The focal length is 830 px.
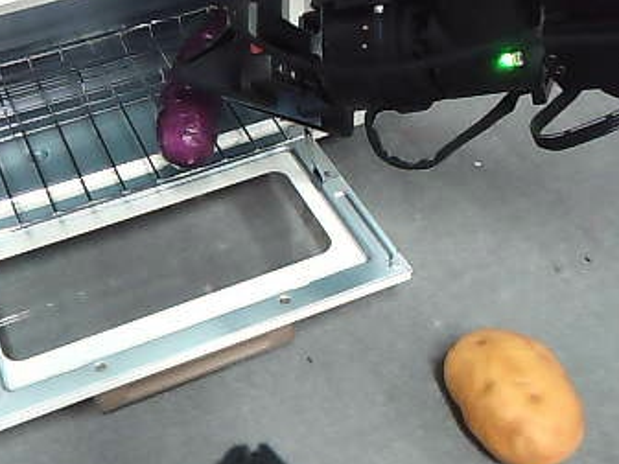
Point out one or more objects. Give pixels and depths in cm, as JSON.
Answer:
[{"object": "oven door", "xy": [164, 277], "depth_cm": 59.2}, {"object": "dark purple eggplant", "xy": [185, 126], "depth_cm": 57.2}]

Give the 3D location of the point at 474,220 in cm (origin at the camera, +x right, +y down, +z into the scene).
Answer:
(12.1, -0.8, 63.3)

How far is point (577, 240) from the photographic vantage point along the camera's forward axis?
0.620m

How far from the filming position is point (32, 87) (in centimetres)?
65.3

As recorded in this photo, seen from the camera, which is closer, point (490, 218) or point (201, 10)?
point (490, 218)

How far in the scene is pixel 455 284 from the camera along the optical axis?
0.593 meters

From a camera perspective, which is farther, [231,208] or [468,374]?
[231,208]

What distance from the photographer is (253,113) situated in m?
0.624

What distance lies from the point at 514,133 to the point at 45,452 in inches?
17.18

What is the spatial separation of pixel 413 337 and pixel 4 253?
281mm

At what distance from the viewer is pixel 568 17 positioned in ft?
1.357

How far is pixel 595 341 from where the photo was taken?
562 mm

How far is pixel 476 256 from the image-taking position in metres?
0.610

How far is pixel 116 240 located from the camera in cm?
61.3

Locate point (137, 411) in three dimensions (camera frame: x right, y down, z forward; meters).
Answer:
(-0.110, 0.114, 0.520)

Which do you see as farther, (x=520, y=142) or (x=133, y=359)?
(x=520, y=142)

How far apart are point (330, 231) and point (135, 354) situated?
158 mm

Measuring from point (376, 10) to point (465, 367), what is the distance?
0.683 ft
